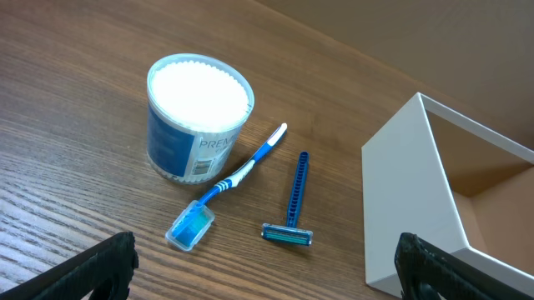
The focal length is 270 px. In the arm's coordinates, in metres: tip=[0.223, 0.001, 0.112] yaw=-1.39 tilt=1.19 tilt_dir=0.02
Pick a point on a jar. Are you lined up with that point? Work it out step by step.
Jar: pixel (174, 146)
Spot straight below the gripper: below the image
Gap right in the image ≈ -0.043 m
Gap up in the image ≈ 0.096 m
Image right, in the arm's axes = (cos(yaw), sin(yaw)) = (cos(-1.39), sin(-1.39)) = (0.180, -0.984)
Image up, in the arm's axes = (-sin(yaw), cos(yaw)) = (0.984, 0.180)
Move = gap right × image right + gap up × image up = -0.043 × (0.180, -0.984) + 0.096 × (0.984, 0.180) = (0.087, 0.060) m
Target = tip + move = (0.223, 0.001) + (0.087, 0.060) = (0.310, 0.061) m
Length of the move = √(0.087² + 0.060²) = 0.106 m
Lined up (within 0.02 m)? 0.106 ≥ 0.02, so no
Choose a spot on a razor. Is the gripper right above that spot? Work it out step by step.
Razor: pixel (296, 189)
Spot straight below the gripper: below the image
Gap right in the image ≈ 0.079 m
Gap up in the image ≈ 0.114 m
Image right, in the arm's axes = (cos(yaw), sin(yaw)) = (cos(-1.39), sin(-1.39)) = (0.180, -0.984)
Image up, in the arm's axes = (-sin(yaw), cos(yaw)) = (0.984, 0.180)
Move = gap right × image right + gap up × image up = 0.079 × (0.180, -0.984) + 0.114 × (0.984, 0.180) = (0.126, -0.057) m
Target = tip + move = (0.223, 0.001) + (0.126, -0.057) = (0.349, -0.056) m
Length of the move = √(0.126² + (-0.057)²) = 0.138 m
Lined up (within 0.02 m)? 0.138 ≥ 0.02, so no
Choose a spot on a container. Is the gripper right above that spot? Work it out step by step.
Container: pixel (410, 200)
Spot straight below the gripper: below the image
Gap right in the image ≈ 0.161 m
Gap up in the image ≈ 0.086 m
Image right, in the arm's axes = (cos(yaw), sin(yaw)) = (cos(-1.39), sin(-1.39)) = (0.180, -0.984)
Image up, in the arm's axes = (-sin(yaw), cos(yaw)) = (0.984, 0.180)
Move = gap right × image right + gap up × image up = 0.161 × (0.180, -0.984) + 0.086 × (0.984, 0.180) = (0.114, -0.143) m
Target = tip + move = (0.223, 0.001) + (0.114, -0.143) = (0.337, -0.142) m
Length of the move = √(0.114² + (-0.143)²) = 0.183 m
Lined up (within 0.02 m)? 0.183 ≥ 0.02, so no
